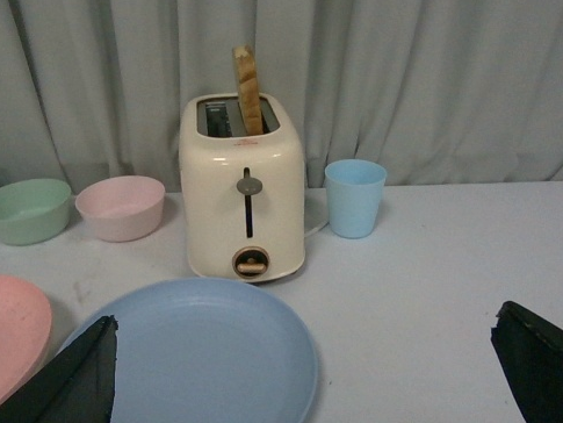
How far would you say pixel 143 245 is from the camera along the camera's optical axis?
0.582 m

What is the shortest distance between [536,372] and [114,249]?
0.552 m

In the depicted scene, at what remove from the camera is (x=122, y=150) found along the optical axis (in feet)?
2.116

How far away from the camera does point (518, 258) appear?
22.57 inches

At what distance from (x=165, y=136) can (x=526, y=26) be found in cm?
48.8

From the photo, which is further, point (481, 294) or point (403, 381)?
point (481, 294)

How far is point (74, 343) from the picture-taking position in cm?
8.5

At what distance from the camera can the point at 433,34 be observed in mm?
597

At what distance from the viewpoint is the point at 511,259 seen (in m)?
0.571

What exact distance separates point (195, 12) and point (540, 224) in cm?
52.4

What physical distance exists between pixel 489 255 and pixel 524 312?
1.717 ft

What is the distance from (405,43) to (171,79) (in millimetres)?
301

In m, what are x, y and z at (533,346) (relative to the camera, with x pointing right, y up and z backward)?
(0.047, -0.026, -0.090)

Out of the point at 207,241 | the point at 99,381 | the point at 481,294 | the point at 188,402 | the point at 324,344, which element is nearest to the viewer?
the point at 99,381

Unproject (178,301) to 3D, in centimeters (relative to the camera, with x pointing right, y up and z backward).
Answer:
(-10.8, -9.4, -47.5)

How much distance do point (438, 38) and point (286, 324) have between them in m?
0.412

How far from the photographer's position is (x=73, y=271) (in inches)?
21.05

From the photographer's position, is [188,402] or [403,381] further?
[403,381]

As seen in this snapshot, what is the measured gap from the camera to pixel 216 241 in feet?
1.552

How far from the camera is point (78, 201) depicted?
583 mm

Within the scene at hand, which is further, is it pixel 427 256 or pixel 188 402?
pixel 427 256

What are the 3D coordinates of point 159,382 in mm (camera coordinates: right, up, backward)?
(-106, -149, -393)

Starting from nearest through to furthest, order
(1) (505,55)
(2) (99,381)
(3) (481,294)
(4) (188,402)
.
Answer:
(2) (99,381), (4) (188,402), (3) (481,294), (1) (505,55)
